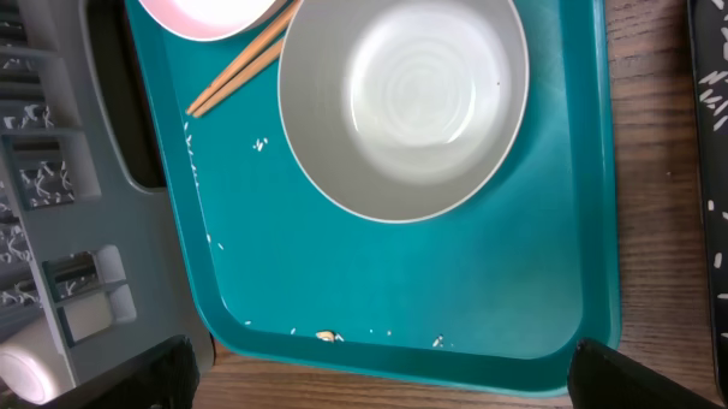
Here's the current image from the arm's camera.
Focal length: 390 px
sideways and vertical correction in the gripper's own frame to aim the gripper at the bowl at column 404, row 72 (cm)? 1.2 centimeters right, then 5.4 centimeters up
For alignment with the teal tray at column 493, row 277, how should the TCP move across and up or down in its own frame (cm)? 6.1 centimeters right, then 5.0 centimeters down
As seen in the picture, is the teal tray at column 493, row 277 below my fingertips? no
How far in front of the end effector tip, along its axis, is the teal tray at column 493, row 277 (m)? 0.111 meters
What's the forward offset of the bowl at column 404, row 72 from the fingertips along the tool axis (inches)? 6.0 inches
